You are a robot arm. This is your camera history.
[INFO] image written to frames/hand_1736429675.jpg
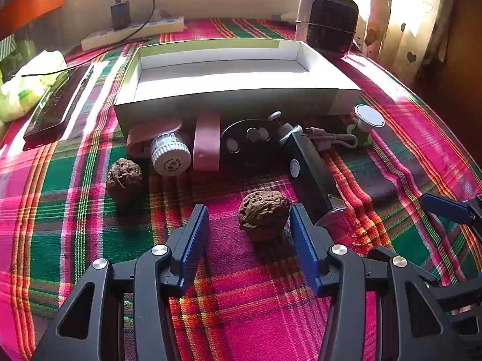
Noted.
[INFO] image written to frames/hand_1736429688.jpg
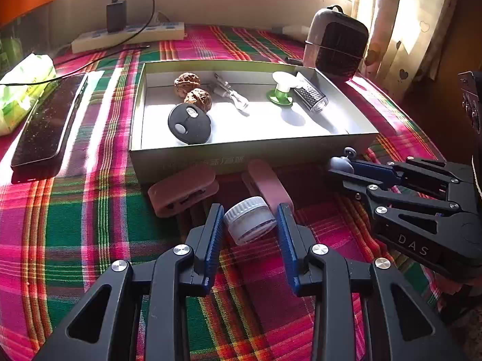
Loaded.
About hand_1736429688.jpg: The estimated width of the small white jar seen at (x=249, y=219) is 26mm.
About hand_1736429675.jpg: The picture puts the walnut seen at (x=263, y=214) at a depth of 105mm.
